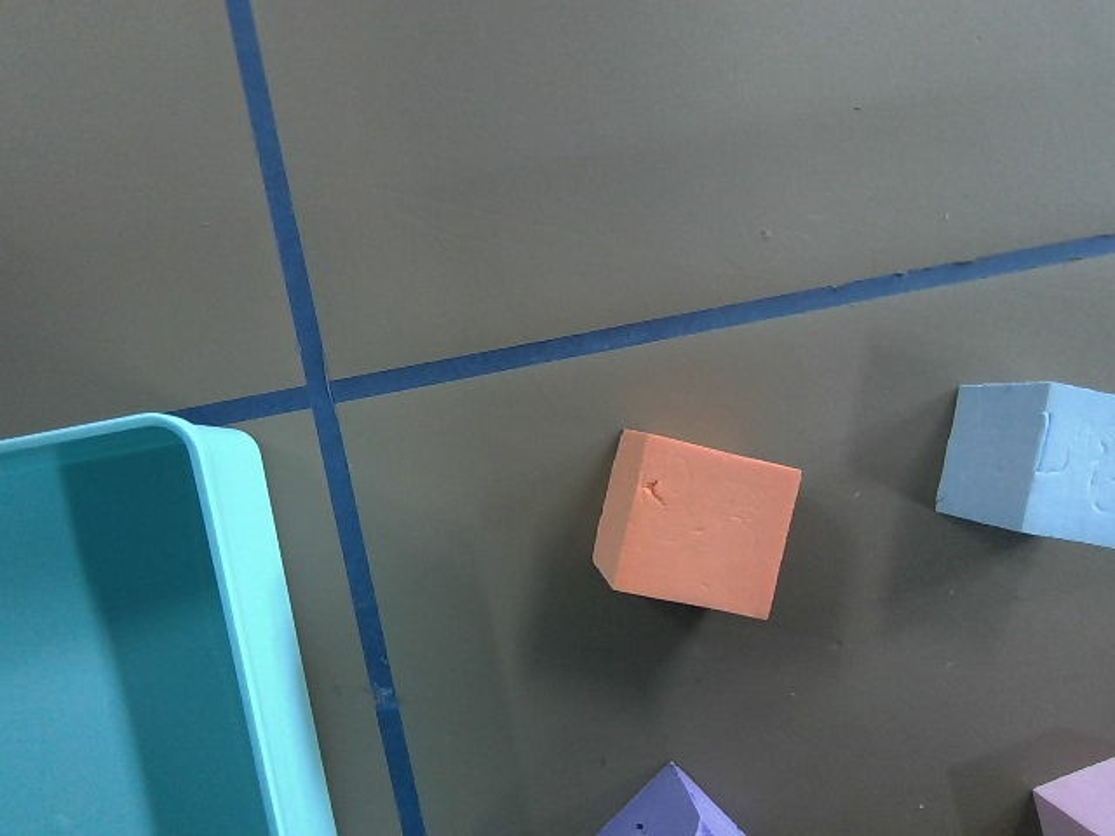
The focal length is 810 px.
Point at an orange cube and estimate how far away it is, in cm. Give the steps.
Pixel: (694, 521)
Opposite edges: (677, 600), (712, 449)
Span in pixels = √((712 - 677)² + (600 - 449)²) = 155 px
Actual span ≈ 5.9 cm
Distance = focal length × actual span / span in pixels = 810 × 5.9 / 155 = 30.8 cm
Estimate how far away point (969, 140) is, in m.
0.38
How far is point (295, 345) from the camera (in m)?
0.34
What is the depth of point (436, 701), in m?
0.36
